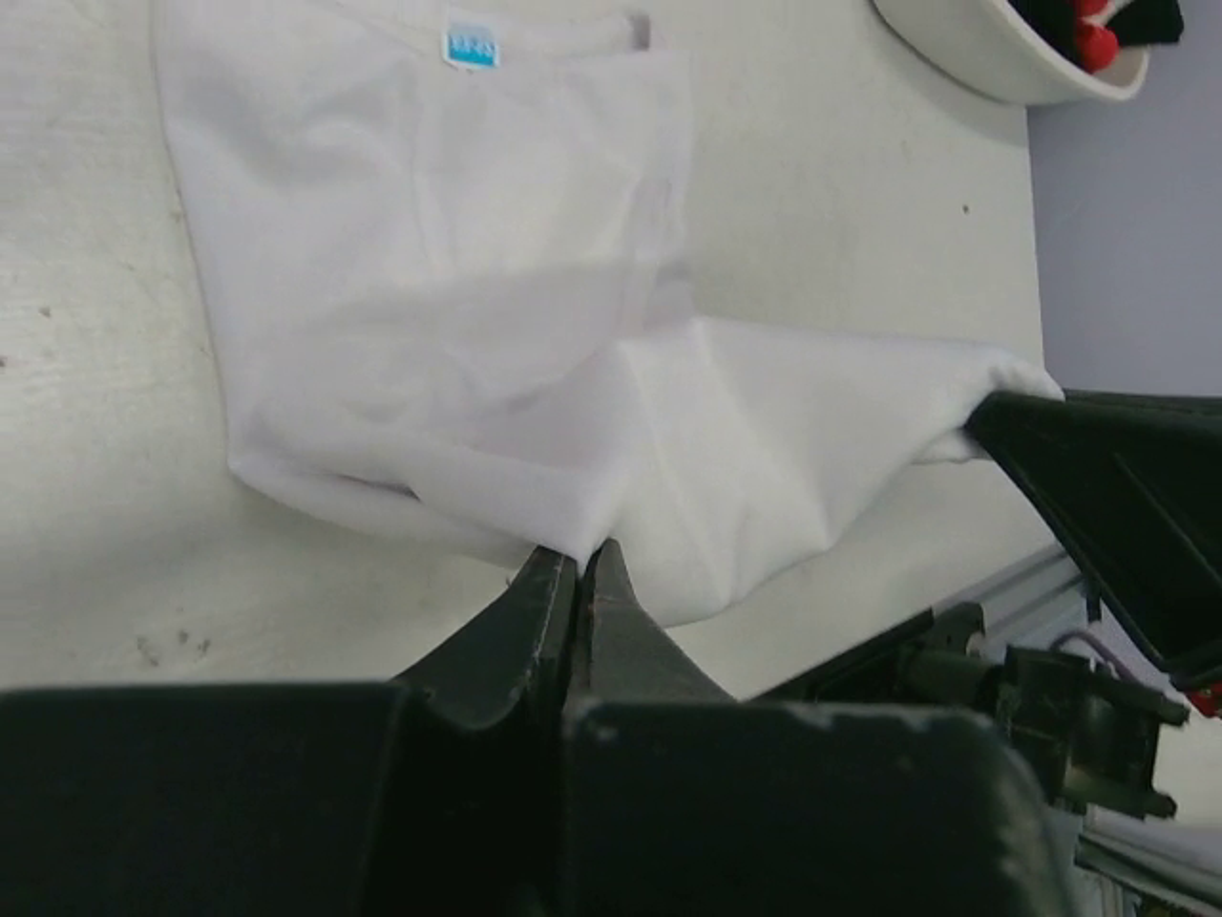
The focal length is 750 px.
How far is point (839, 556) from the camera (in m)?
0.471
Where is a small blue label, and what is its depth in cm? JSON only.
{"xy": [468, 42], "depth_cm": 31.5}
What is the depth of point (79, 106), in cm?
23.7
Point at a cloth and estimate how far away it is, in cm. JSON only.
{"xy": [468, 354], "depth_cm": 31.4}
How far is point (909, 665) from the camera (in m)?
0.492
